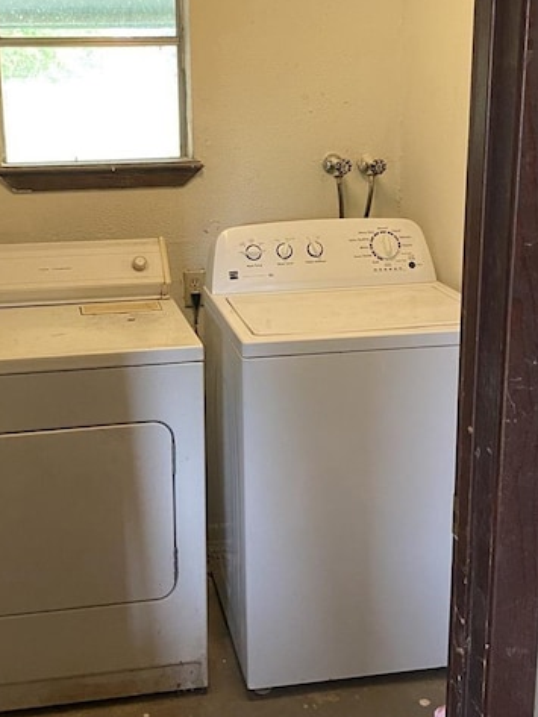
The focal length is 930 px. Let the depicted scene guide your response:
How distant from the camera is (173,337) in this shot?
2.22 meters

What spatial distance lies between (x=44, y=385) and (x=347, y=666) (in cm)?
103

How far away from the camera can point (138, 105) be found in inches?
111

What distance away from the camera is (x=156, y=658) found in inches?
92.0

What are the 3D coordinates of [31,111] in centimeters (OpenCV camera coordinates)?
(-72, -75, 274)

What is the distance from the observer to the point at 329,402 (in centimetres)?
220

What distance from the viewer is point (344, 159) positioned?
9.62 ft

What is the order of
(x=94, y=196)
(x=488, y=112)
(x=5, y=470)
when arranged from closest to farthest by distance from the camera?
(x=488, y=112), (x=5, y=470), (x=94, y=196)

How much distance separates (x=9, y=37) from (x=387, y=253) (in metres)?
1.29

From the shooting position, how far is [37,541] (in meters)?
2.19

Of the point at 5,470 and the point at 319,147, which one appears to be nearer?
the point at 5,470

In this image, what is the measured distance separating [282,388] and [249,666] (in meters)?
0.70

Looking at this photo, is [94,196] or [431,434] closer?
[431,434]

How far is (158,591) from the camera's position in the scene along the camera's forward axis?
229 cm

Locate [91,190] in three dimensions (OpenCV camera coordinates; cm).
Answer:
(-54, -51, 279)

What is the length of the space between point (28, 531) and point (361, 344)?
2.90 feet

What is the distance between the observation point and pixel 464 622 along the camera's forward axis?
118cm

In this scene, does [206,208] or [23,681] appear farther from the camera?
[206,208]

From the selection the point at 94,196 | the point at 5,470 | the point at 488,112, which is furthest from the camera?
the point at 94,196

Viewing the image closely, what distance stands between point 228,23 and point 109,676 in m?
1.84

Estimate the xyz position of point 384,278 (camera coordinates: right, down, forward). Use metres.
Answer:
(0.33, -0.24, 2.73)

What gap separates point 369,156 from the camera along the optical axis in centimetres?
295

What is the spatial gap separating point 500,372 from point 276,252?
5.49ft
